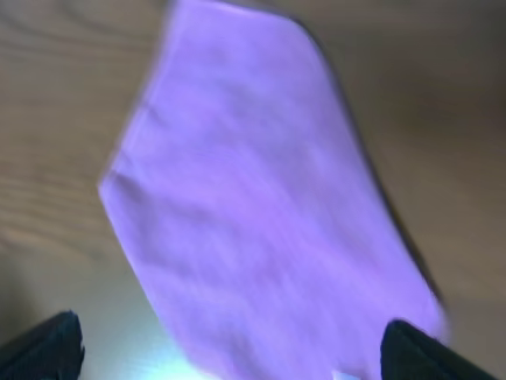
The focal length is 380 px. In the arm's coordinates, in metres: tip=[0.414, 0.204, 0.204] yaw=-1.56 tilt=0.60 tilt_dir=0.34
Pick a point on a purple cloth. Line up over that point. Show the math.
Purple cloth: at (275, 268)
Where the gripper would land: (287, 287)
Gap right in the image: about -0.009 m
Gap up in the image: about 0.014 m
Image right, in the arm's axes = (cos(yaw), sin(yaw)) = (cos(-1.56), sin(-1.56)) = (0.011, -1.000)
Image up, in the arm's axes = (-sin(yaw), cos(yaw)) = (1.000, 0.011)
Move = gap right * image right + gap up * image up = -0.009 * (0.011, -1.000) + 0.014 * (1.000, 0.011) = (0.014, 0.009) m
New position = tip + move = (0.414, 0.204) + (0.014, 0.009) = (0.428, 0.213) m
Distance to move = sqrt(0.014^2 + 0.009^2) = 0.017 m
Lined up before moving (within 0.02 m)? 0.017 < 0.02, so yes
